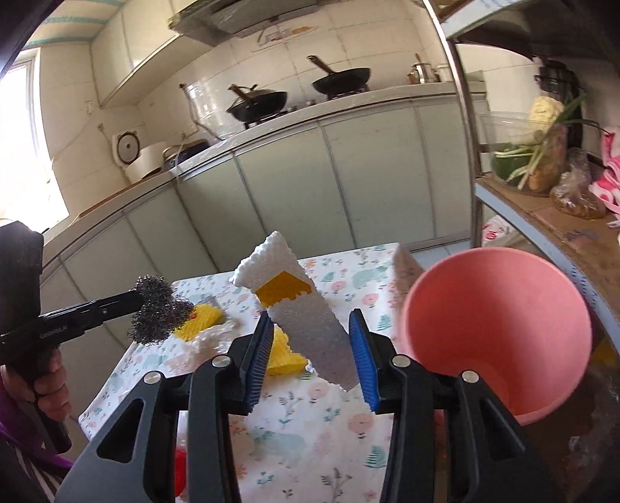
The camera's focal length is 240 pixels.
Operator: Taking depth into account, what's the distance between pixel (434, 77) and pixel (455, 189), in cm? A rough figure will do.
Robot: 62
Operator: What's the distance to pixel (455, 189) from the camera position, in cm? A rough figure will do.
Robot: 92
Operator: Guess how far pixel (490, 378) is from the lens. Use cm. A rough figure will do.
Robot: 25
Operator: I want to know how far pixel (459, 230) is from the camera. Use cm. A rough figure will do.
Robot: 103
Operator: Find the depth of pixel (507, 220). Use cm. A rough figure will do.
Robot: 36
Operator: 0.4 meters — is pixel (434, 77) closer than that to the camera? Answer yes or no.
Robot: no
